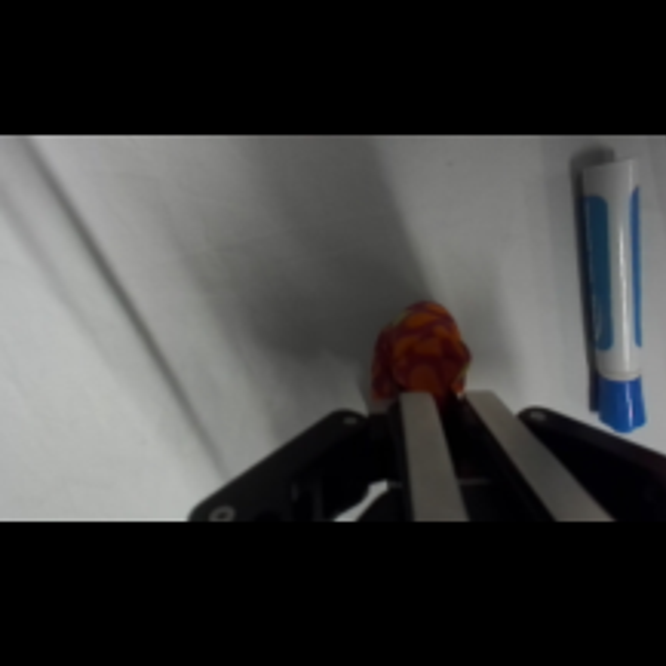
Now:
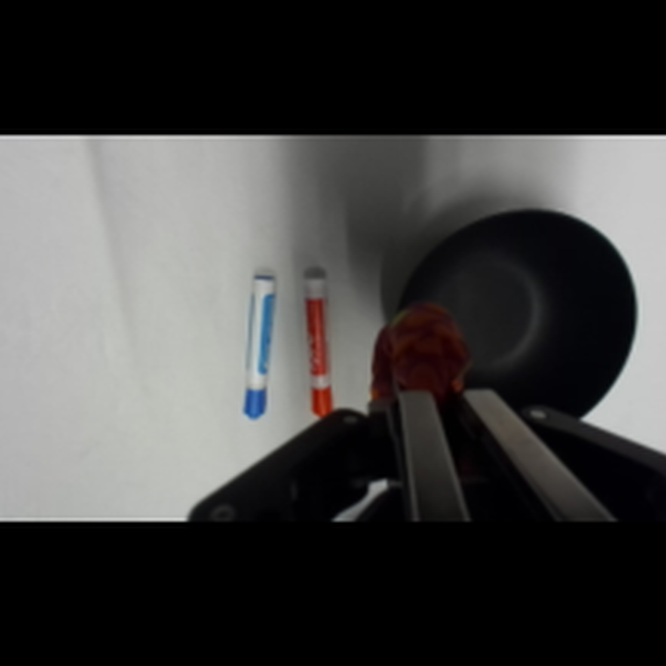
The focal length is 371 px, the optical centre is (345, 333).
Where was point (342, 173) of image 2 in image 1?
out of view
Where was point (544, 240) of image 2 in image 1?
out of view
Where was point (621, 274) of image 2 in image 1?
out of view
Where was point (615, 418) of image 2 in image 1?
out of view
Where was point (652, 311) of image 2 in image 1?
out of view
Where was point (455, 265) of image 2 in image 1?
out of view
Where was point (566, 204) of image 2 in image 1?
out of view
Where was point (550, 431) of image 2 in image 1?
on the gripper
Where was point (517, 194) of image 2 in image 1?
out of view
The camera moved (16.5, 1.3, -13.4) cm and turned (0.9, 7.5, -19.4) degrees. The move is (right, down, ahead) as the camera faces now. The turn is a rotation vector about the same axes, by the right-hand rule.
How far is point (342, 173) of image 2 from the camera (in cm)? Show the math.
Match in image 1: out of view, so can't triangulate
Estimated depth ~ 28.5 cm
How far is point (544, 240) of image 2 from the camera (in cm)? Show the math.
Match in image 1: out of view, so can't triangulate
Estimated depth ~ 27.2 cm
